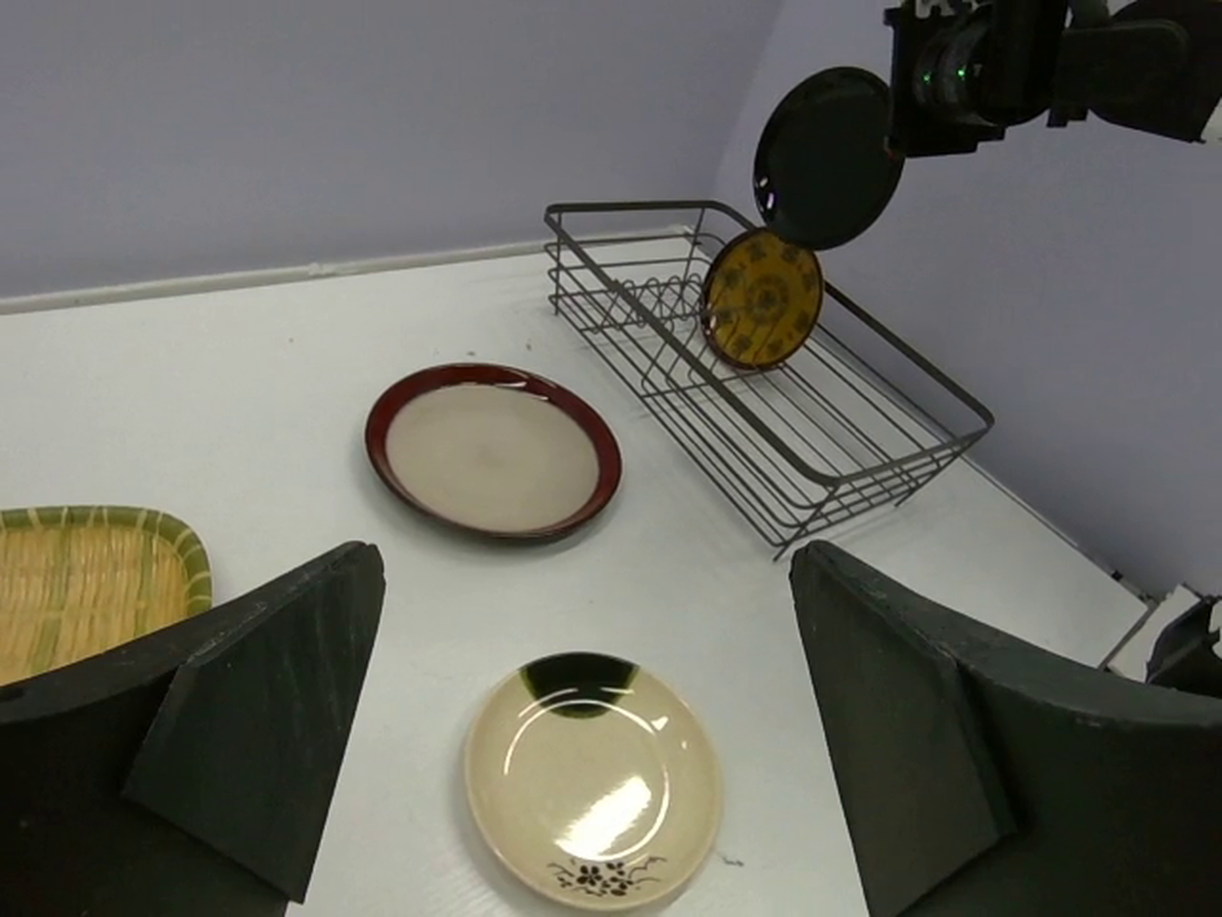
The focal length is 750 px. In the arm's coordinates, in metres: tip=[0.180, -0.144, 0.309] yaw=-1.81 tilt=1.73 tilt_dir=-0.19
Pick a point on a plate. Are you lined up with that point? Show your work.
Plate: pixel (592, 765)
Where the gripper would land, going straight down: below the image
Gap right in the image ~ 0.072 m
Gap up in the image ~ 0.114 m
Image right, in the arm's axes = (cos(yaw), sin(yaw)) = (cos(-1.81), sin(-1.81)) = (-0.237, -0.972)
Image up, in the arm's axes = (-sin(yaw), cos(yaw)) = (0.972, -0.237)
Move = gap right * image right + gap up * image up = 0.072 * (-0.237, -0.972) + 0.114 * (0.972, -0.237) = (0.094, -0.097) m
Goal = tip + move = (0.180, -0.144) + (0.094, -0.097) = (0.274, -0.241) m
Length of the move = sqrt(0.094**2 + (-0.097)**2) = 0.135 m
Lined up (within 0.02 m)? 0.135 >= 0.02, so no
